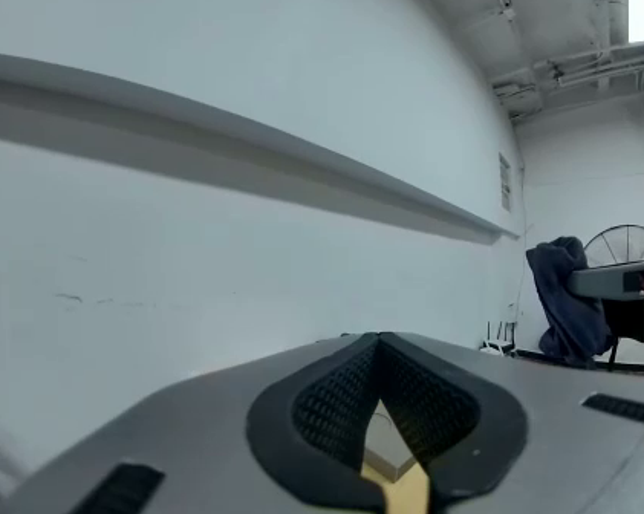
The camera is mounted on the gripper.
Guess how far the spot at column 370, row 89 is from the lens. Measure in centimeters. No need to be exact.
Close to 73 centimeters.

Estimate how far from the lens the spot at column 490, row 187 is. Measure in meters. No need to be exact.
About 1.42 meters.

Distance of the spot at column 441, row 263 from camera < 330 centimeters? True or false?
True.

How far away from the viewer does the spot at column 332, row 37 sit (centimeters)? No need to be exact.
I'd say 62 centimeters.

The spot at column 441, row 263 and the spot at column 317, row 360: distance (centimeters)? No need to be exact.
Close to 143 centimeters.

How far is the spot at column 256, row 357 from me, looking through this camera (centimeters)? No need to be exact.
It's roughly 75 centimeters from the lens.

